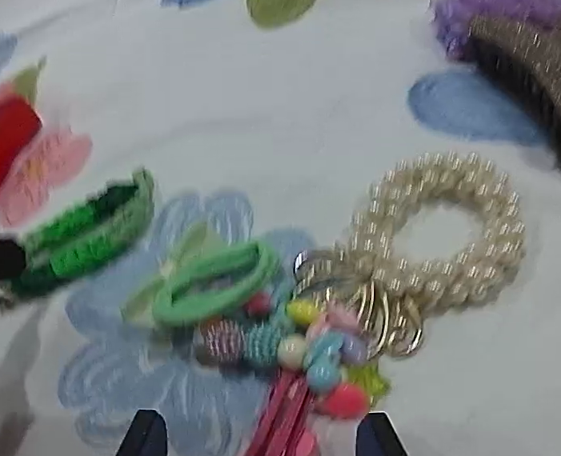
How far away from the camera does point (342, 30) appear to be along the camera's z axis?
26.4cm

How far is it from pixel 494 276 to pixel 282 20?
0.21 m

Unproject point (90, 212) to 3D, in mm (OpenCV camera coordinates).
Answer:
(-86, -9, 213)

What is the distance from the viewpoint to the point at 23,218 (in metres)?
0.25

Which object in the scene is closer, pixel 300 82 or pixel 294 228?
pixel 294 228

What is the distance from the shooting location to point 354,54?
247 mm

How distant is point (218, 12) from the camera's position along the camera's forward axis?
312 millimetres

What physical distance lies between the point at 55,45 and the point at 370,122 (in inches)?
12.08

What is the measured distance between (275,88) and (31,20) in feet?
1.10

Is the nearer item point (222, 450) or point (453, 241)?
point (222, 450)

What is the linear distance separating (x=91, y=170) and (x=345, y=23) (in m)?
0.16

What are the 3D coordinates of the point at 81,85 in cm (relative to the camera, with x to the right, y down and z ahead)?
(-13.9, -10.5, 32.0)

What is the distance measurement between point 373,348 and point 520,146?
10.1 centimetres

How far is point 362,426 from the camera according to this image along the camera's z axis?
0.353 ft

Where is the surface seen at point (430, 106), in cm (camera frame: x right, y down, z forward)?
(6.5, -5.4, 20.4)

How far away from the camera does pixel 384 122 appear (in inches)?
8.05

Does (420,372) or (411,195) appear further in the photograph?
(411,195)

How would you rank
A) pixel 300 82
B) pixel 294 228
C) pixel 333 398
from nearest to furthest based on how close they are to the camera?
pixel 333 398, pixel 294 228, pixel 300 82

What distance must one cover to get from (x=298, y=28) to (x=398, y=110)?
0.337ft

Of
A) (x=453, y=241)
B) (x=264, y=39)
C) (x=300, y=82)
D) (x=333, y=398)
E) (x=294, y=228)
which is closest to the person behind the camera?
(x=333, y=398)

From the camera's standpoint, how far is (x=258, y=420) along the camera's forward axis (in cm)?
14.0

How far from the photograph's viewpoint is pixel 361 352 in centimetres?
13.9

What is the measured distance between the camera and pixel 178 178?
0.726 ft
